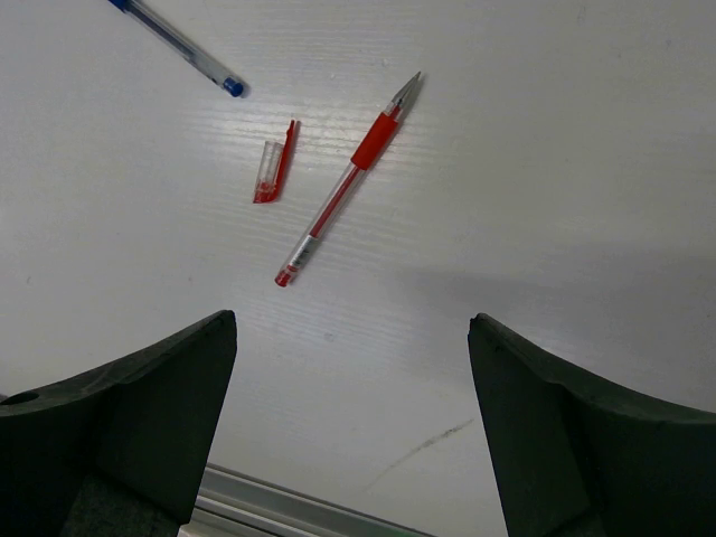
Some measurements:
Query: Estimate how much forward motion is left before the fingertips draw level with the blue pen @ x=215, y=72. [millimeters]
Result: About 155 millimeters, forward only.
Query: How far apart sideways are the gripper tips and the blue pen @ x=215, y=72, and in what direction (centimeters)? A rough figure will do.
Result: Roughly 8 centimeters to the left for the blue pen @ x=215, y=72.
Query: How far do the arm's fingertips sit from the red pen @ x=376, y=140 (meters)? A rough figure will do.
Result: My estimate: 0.11 meters.
